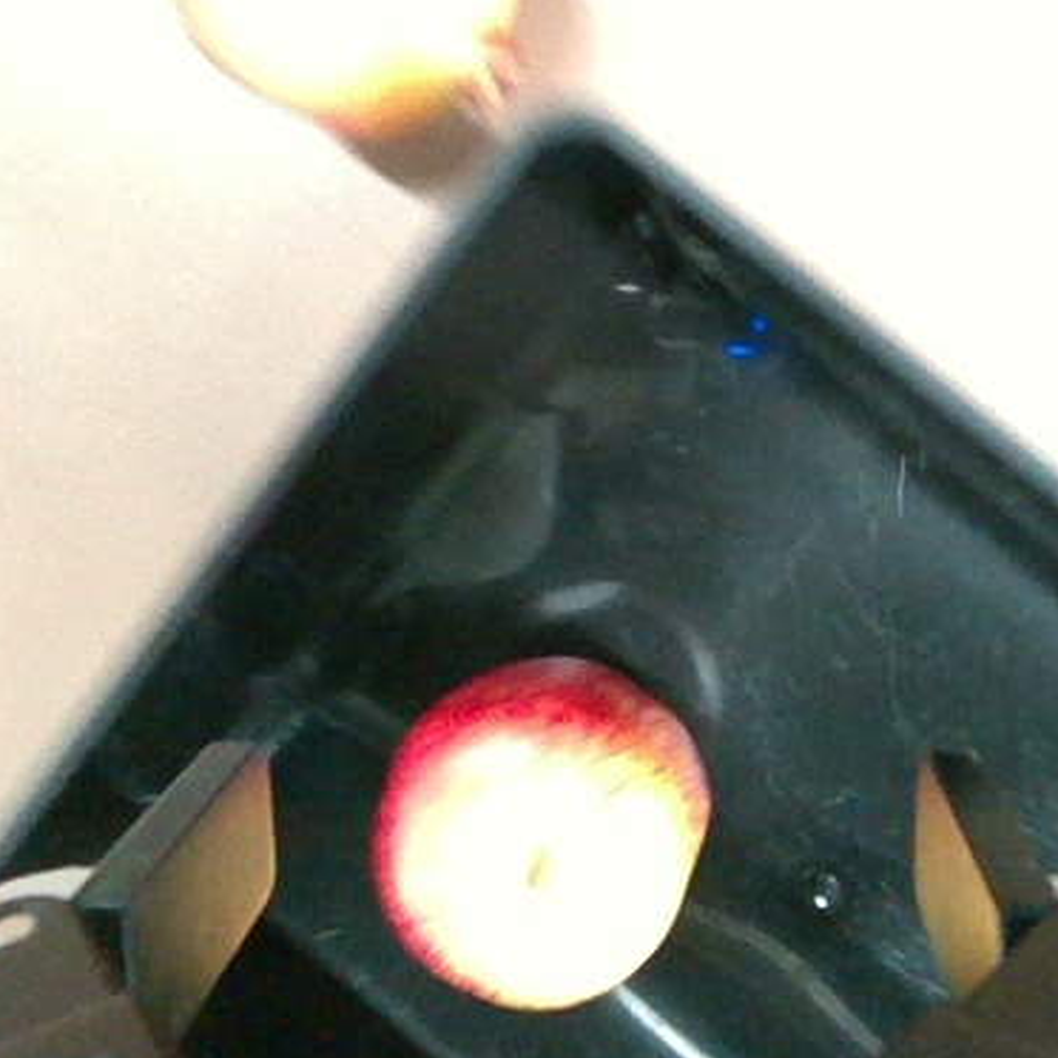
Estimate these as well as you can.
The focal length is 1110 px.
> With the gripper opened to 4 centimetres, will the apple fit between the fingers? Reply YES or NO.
NO
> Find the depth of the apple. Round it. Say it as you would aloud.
Twenty-three centimetres
